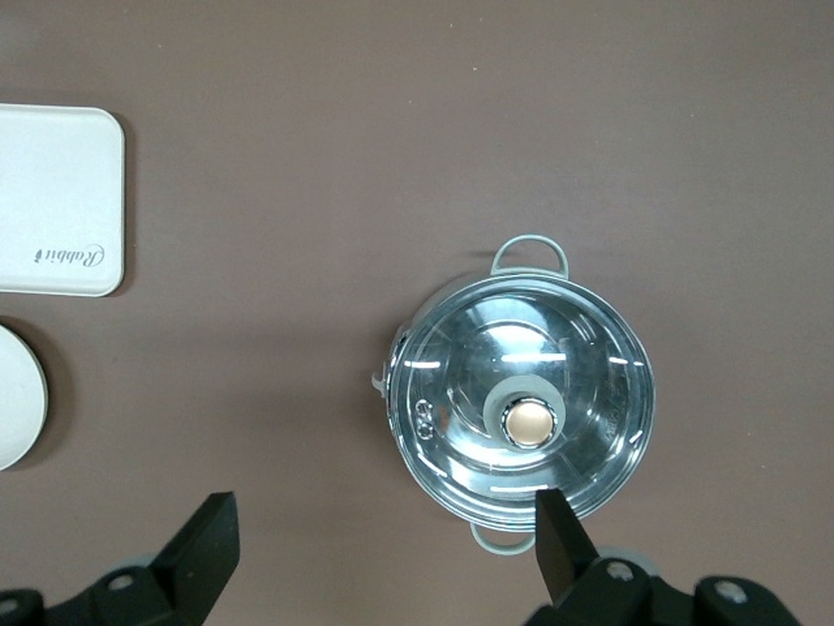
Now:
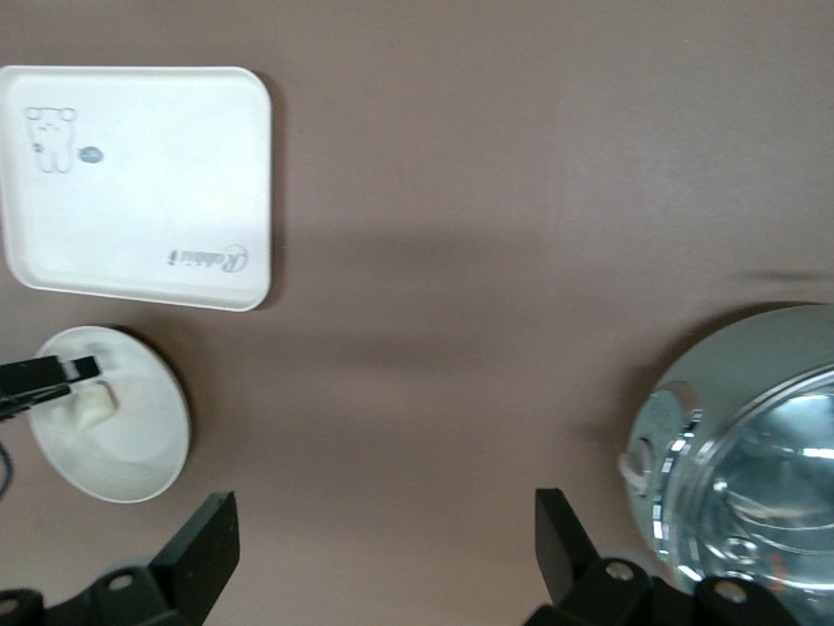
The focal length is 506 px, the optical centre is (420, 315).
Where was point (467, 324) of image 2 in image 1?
[277, 298]
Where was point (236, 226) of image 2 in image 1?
[95, 229]
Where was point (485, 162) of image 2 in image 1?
[285, 179]
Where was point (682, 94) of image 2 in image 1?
[411, 135]
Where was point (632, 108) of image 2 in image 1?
[381, 144]
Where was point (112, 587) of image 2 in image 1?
on the gripper
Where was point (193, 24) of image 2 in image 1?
[61, 75]
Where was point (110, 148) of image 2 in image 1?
out of view
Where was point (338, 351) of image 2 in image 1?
[179, 326]
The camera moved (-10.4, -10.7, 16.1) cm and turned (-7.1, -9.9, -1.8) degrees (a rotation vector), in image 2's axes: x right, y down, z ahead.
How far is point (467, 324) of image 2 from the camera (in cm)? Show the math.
Match in image 1: (277, 298)
Lens distortion: small
With the camera's turn undone = (277, 298) rotated by (7.1, 9.9, 1.8) degrees = (368, 233)
Shift in x = 368 − 467 = -99 px
Pixels from centre = 368 − 420 = -52 px
Depth = (focal length × move right − pixels from centre × move ahead) / shift = (506 × (-10.4) − (-52) × 16.1) / (-99) = (-5262.4 − (-837.2)) / (-99) = -4425.2 / (-99) = 44.7 cm
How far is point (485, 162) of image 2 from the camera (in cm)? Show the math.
Match in image 1: (285, 179)
Lens distortion: small
With the camera's turn undone = (285, 179) rotated by (7.1, 9.9, 1.8) degrees = (377, 111)
Shift in x = 377 − 485 = -108 px
Pixels from centre = 377 − 420 = -43 px
Depth = (focal length × move right − pixels from centre × move ahead) / shift = (506 × (-10.4) − (-43) × 16.1) / (-108) = (-5262.4 − (-692.3)) / (-108) = -4570.1 / (-108) = 42.3 cm
